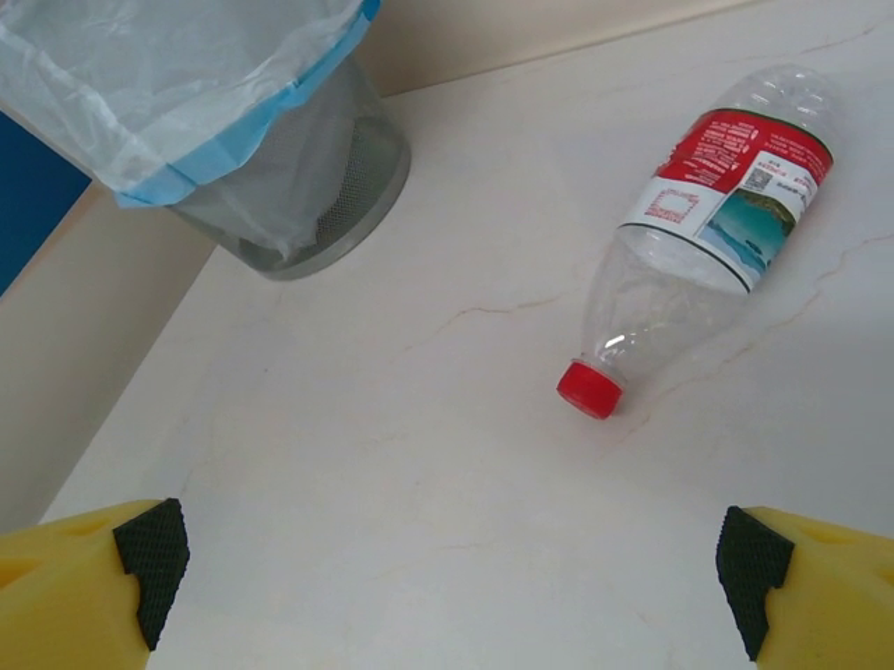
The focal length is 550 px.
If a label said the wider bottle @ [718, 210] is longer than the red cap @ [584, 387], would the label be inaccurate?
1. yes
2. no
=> 2
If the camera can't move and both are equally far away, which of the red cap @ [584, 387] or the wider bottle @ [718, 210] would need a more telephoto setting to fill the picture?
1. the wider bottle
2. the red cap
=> 2
